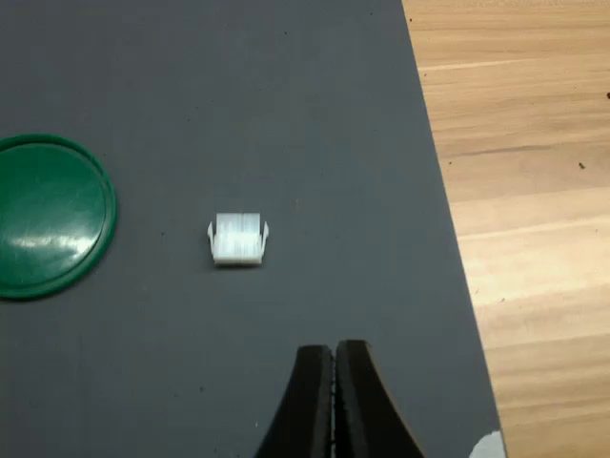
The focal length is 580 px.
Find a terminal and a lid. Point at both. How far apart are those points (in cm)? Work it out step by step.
Terminal: pixel (238, 239), depth ≈ 29.6 cm
Lid: pixel (48, 215), depth ≈ 29.7 cm
Difference in the image plane ≈ 9.8 cm
Depth difference = 29.7 − 29.6 = 0.1 cm
Distance = √(difference in the image plane² + depth difference²) = √(9.8² + 0.1²) = 9.8 cm
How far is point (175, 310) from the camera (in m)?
0.294
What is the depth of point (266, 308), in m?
0.297
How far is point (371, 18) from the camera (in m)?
0.361
